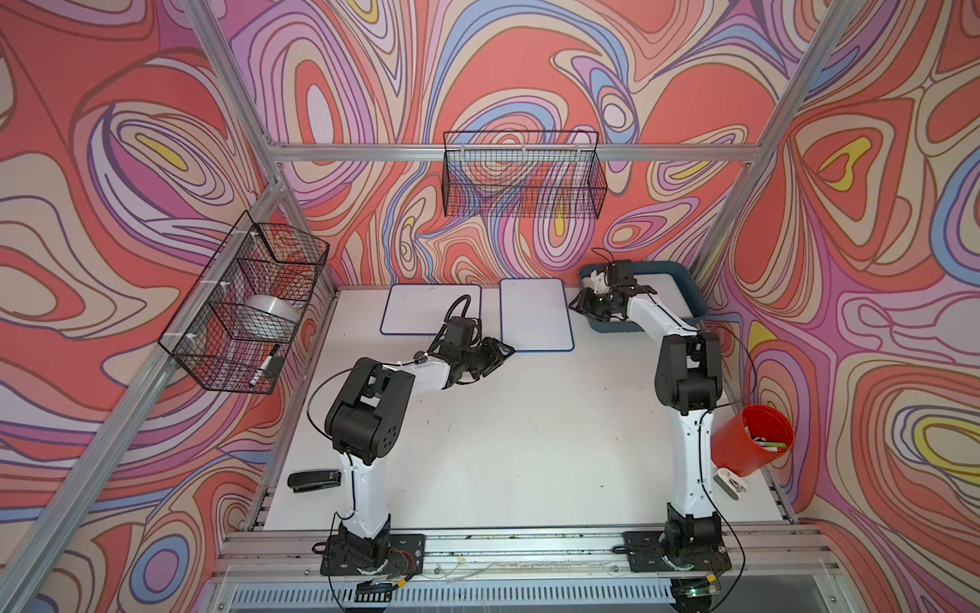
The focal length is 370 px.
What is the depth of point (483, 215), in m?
1.078
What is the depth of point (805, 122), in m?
0.808
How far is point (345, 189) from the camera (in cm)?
100.2
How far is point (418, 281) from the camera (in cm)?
124.7
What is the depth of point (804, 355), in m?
0.798
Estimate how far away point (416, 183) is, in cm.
99.6
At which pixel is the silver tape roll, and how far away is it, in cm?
(262, 318), 70.9 cm
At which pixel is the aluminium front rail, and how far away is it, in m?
(531, 558), 0.755 m
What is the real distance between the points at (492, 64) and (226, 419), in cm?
94.0
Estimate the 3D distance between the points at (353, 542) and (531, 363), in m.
0.592
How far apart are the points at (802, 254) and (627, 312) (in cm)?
39.0
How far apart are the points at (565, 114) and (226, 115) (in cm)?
73.7
